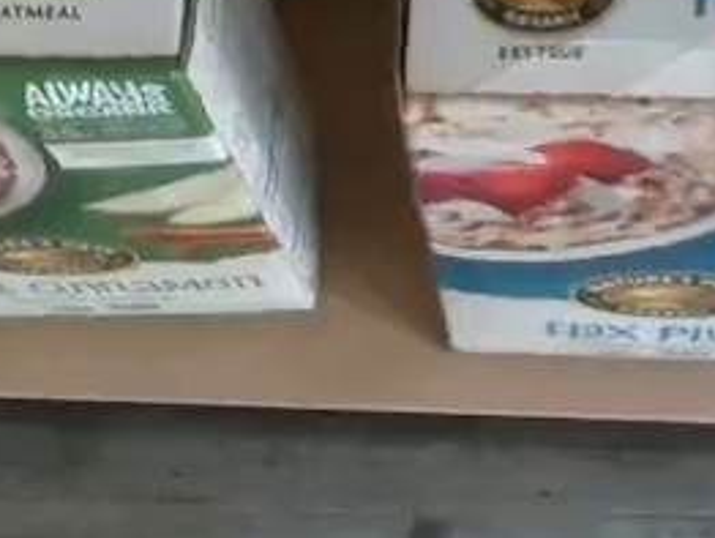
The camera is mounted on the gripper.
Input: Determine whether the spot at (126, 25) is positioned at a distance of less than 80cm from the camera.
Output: yes
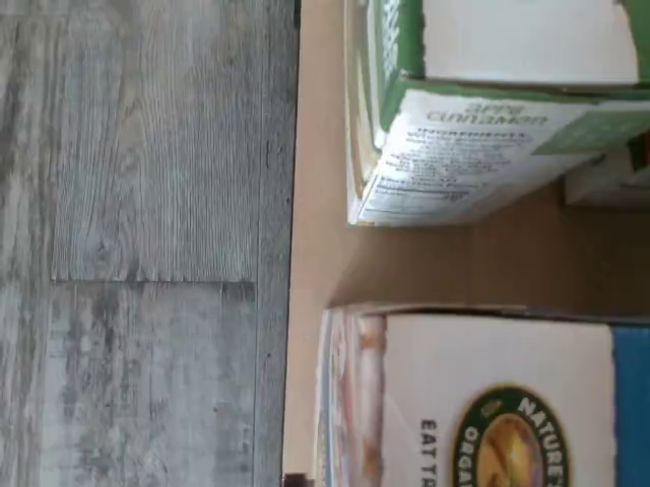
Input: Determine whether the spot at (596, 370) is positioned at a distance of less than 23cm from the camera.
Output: yes
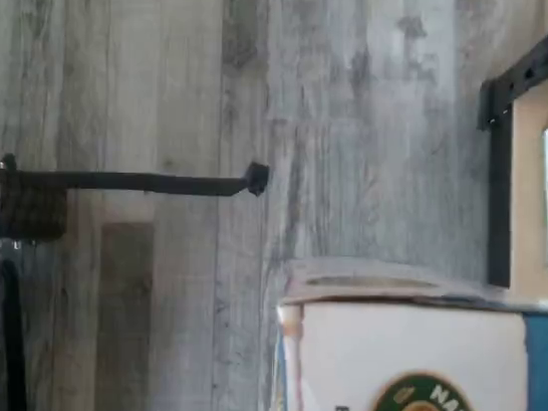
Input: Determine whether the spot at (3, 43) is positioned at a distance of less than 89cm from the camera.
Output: yes
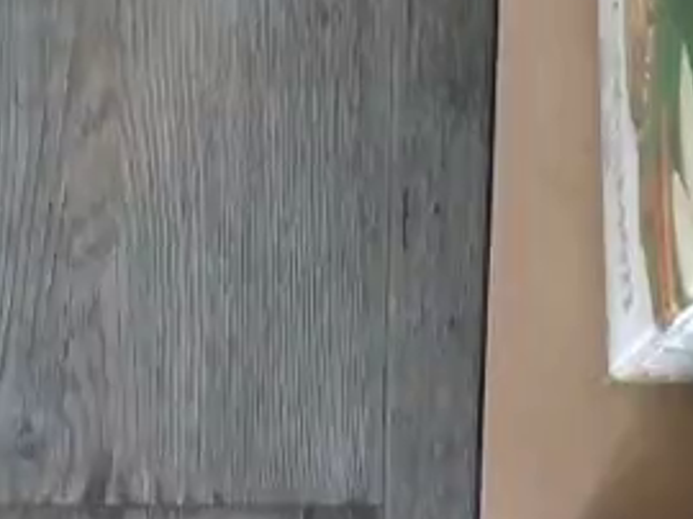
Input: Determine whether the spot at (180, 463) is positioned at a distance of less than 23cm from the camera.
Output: no
